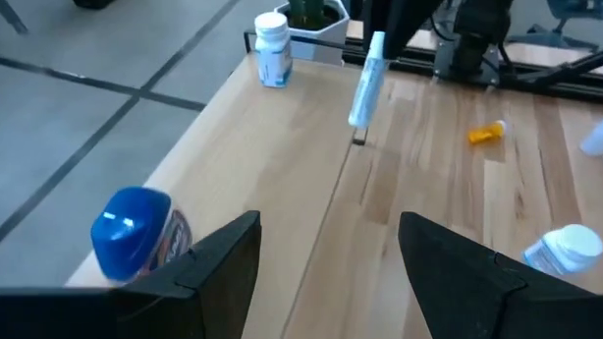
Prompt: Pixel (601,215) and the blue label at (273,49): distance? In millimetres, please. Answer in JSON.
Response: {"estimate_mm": 524}

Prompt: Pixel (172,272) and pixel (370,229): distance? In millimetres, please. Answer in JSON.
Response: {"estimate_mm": 421}

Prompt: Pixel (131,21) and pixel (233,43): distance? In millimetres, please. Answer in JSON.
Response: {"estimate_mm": 986}

